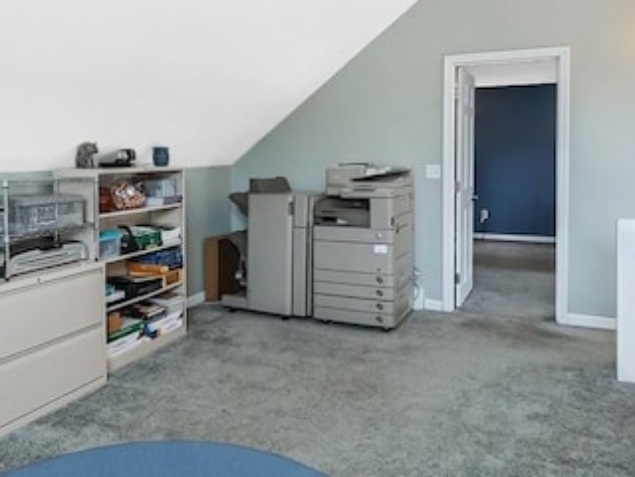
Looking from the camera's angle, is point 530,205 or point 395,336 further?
point 530,205

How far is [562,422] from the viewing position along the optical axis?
2958 mm

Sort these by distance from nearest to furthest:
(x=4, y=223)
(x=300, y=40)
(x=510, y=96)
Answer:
(x=4, y=223)
(x=300, y=40)
(x=510, y=96)

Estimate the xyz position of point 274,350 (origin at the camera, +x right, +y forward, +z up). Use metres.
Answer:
(-0.29, 3.84, -0.70)

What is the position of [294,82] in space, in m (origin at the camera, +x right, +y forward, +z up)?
(-0.19, 4.48, 1.25)

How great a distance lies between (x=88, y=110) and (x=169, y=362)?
1582 millimetres

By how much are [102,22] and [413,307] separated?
10.8 feet

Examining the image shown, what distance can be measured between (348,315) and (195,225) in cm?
148

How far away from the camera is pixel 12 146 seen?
9.51ft

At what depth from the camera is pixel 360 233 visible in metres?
4.20

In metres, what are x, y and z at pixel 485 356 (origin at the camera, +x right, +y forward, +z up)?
(1.02, 3.80, -0.70)

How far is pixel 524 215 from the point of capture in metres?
8.29

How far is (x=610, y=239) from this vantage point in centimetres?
433

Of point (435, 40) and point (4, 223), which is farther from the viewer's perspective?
point (435, 40)

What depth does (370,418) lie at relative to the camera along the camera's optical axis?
2.95 meters

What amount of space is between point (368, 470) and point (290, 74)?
2851 mm

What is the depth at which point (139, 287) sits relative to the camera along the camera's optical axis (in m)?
3.73

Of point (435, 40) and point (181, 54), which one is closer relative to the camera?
point (181, 54)

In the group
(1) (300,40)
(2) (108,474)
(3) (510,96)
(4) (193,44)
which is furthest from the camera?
(3) (510,96)

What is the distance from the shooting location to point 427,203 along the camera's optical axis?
474cm

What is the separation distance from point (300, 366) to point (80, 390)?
124cm

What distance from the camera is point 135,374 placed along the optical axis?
3404mm

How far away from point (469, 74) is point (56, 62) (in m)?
3.46
